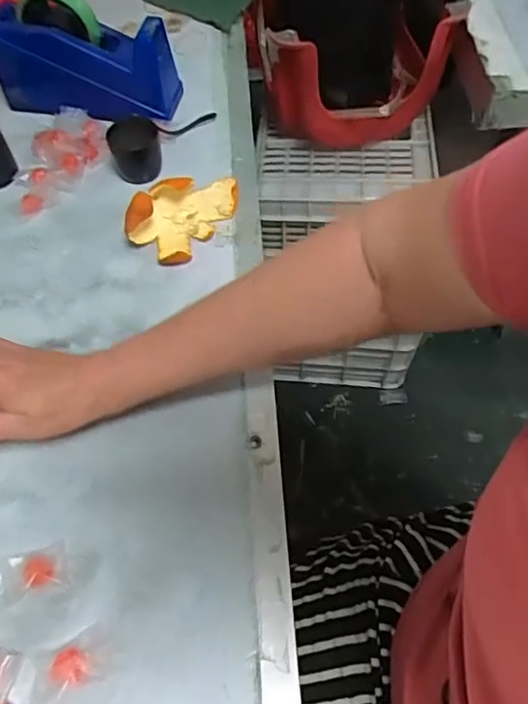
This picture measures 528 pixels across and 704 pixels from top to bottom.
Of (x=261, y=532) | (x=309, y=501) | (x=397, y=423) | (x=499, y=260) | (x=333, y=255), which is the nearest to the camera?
(x=499, y=260)

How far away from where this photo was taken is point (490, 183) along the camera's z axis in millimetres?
262

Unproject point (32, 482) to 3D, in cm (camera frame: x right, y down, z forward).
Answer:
(-17.7, 10.0, 42.9)

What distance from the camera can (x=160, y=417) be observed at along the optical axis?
45.9 centimetres

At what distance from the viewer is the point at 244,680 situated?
363 mm

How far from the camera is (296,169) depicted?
834 mm

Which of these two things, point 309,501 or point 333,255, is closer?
point 333,255

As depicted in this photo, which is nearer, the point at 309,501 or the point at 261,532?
the point at 261,532

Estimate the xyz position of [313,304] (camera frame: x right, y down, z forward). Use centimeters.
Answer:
(3.3, -3.2, 37.8)

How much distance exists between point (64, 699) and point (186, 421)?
0.203m

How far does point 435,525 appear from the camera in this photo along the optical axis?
0.495 m

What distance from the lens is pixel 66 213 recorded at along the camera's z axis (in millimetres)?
573

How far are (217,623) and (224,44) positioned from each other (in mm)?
713

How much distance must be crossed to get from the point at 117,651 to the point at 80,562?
0.219 ft

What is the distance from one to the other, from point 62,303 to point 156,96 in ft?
0.919

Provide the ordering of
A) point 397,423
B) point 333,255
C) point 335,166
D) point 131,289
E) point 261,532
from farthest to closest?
point 397,423, point 335,166, point 131,289, point 261,532, point 333,255

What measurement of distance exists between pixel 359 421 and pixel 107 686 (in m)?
0.841

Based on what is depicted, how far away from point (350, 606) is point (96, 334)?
31.5 cm

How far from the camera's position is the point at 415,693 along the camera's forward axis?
1.189 ft

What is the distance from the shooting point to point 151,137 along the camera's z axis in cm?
58.1

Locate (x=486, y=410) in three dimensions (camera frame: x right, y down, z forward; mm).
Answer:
(449, 118, 1131)

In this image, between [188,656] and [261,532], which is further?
[261,532]

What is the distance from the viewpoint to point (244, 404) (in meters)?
0.459
